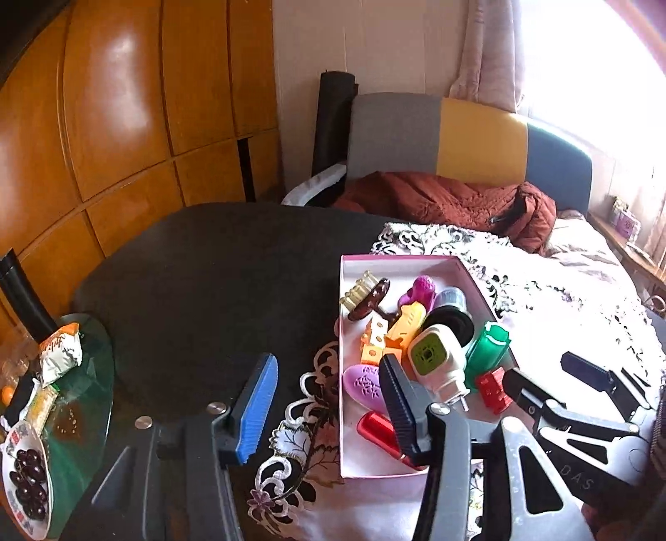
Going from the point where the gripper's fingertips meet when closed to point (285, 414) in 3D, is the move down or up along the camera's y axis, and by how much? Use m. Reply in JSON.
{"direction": "down", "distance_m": 0.084}

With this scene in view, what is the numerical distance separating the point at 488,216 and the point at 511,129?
48.7 cm

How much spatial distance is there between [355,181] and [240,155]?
0.57 metres

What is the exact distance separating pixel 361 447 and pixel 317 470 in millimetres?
43

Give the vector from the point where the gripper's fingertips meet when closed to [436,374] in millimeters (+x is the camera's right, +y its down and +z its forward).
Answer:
(98, 40, 77)

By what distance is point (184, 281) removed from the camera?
40.1 centimetres

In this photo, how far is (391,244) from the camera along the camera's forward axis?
1.479 feet

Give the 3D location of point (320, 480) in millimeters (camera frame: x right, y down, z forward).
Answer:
(-6, 159, 172)

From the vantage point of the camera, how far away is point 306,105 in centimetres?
115.1

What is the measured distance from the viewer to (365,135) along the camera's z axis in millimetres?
926

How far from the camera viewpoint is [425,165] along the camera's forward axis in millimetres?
874

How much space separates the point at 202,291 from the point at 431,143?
0.95m

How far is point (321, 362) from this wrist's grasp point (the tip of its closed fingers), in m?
0.15

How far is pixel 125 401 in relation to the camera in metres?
0.22

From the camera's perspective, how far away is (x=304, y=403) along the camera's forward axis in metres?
0.23

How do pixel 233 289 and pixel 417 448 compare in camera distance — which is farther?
pixel 233 289

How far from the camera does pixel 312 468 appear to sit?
0.18 meters

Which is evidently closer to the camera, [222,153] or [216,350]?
[216,350]

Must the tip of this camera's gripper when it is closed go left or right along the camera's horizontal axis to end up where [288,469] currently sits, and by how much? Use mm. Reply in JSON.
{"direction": "left", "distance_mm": 33}

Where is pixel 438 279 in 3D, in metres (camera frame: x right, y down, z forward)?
(0.170, -0.017, 0.366)

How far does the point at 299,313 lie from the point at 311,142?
1291 millimetres

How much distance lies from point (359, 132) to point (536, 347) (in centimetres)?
101.7

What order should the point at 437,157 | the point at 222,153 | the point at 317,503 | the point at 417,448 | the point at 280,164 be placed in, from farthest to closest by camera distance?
the point at 280,164, the point at 222,153, the point at 437,157, the point at 317,503, the point at 417,448

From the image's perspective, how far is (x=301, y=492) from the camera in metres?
0.17

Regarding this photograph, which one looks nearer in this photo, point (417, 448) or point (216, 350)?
point (417, 448)

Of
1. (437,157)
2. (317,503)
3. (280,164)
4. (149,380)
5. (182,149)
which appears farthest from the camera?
(280,164)

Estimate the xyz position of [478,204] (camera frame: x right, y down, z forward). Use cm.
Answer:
(47.7, -27.2, 67.7)
